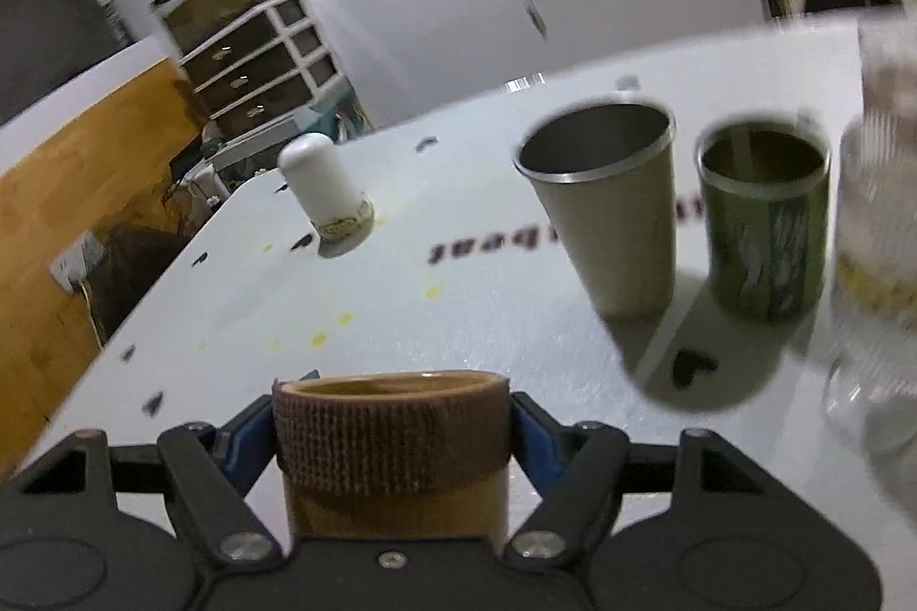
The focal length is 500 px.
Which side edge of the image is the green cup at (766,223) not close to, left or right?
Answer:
left
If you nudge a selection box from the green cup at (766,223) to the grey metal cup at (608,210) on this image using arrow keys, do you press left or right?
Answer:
left
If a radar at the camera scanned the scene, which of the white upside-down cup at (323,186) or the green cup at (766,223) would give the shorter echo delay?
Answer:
the green cup
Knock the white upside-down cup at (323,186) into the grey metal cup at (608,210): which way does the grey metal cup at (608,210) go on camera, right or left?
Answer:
right
